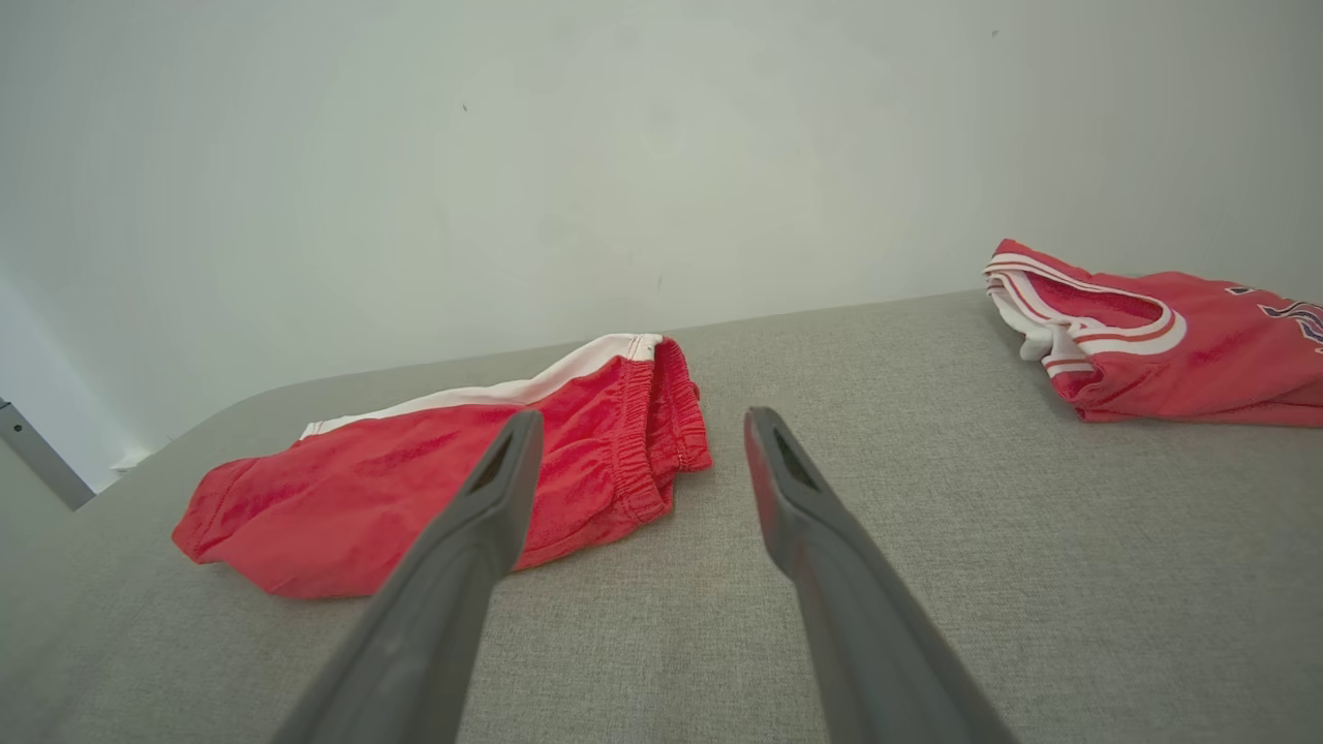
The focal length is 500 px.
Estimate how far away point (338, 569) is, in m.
0.258
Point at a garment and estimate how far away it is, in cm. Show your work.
Position in the image: (310, 515)
Opposite edges: (197, 561), (700, 412)
Apparent size = sqrt((700 - 197)**2 + (561 - 412)**2) = 525 px
Real size ~ 31.3 cm
Depth = focal length * real size / apparent size = 500 * 31.3 / 525 = 29.8 cm
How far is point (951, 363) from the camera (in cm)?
33.9
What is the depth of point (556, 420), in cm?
31.9
